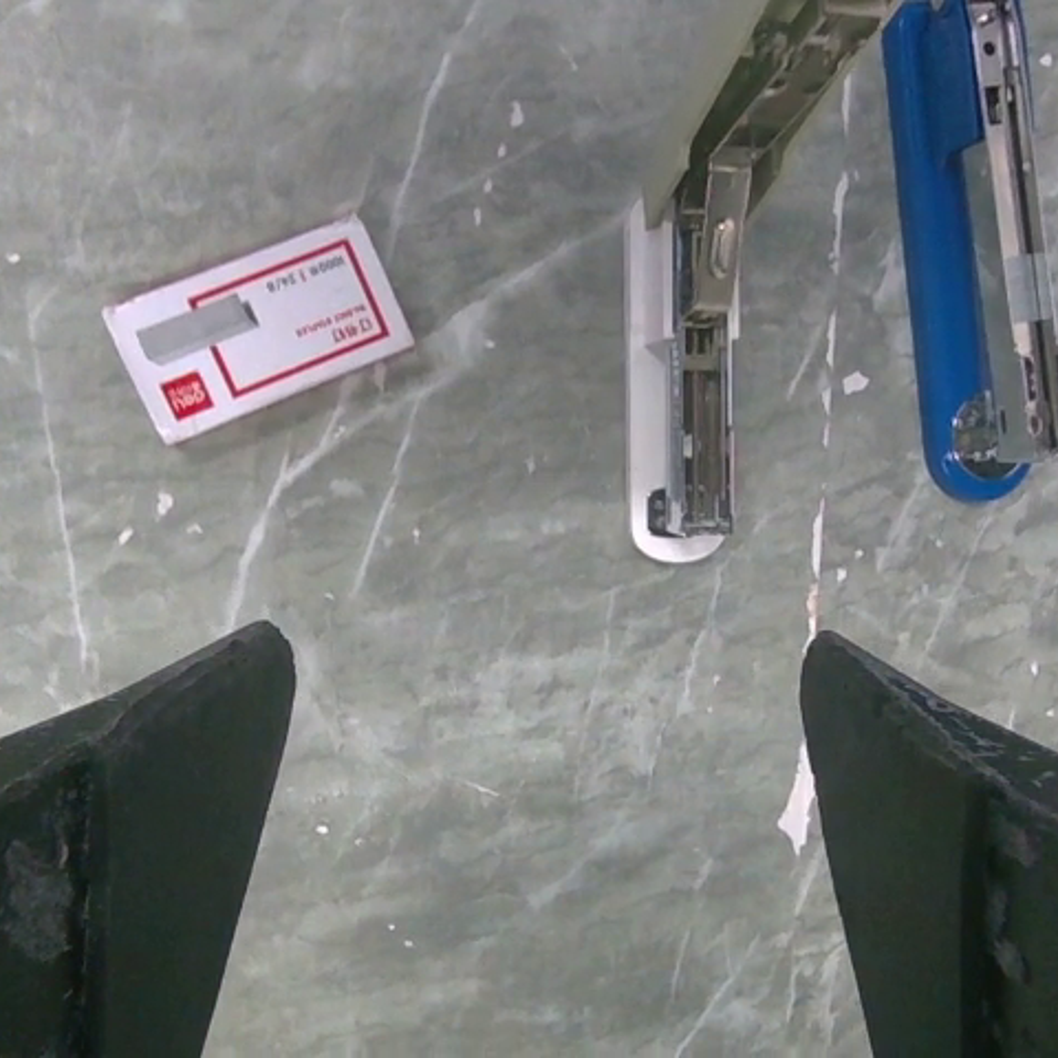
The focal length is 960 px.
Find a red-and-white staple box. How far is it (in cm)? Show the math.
Pixel: (261, 333)
Edges: (130, 381), (387, 275)
Size in the image = sqrt((387 - 130)**2 + (381 - 275)**2) = 278 px
Real size ~ 6.9 cm
Depth = focal length * real size / size in the image = 960 * 6.9 / 278 = 23.8 cm
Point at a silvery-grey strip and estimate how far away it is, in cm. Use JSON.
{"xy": [197, 331], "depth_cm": 23.8}
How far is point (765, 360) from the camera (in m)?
0.291
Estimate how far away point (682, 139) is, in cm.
22.4
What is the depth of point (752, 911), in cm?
30.8
